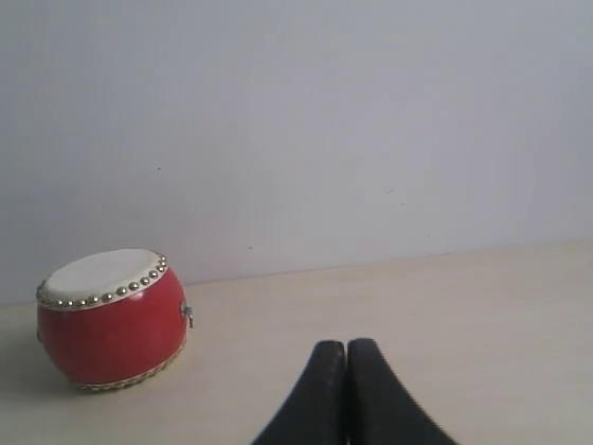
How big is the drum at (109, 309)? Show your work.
Real size ≈ 14.1 cm
Opposite edges: (88, 257), (138, 382)
Size in the image = sqrt((138 - 88)^2 + (382 - 257)^2) = 135 px
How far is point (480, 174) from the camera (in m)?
0.667
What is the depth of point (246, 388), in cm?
49.0
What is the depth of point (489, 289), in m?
0.609
